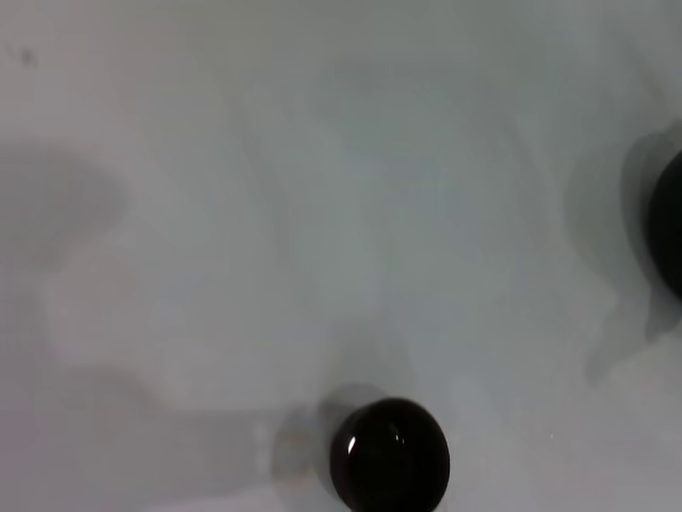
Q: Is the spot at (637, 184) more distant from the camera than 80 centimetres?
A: no
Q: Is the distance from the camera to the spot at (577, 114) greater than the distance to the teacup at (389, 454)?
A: yes
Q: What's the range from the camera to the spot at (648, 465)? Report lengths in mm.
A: That's 369 millimetres.
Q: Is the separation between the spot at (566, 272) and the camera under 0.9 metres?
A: yes
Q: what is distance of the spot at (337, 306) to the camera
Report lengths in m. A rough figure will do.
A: Approximately 0.31 metres.
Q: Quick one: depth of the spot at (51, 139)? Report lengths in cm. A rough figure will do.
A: Somewhere near 27 centimetres.
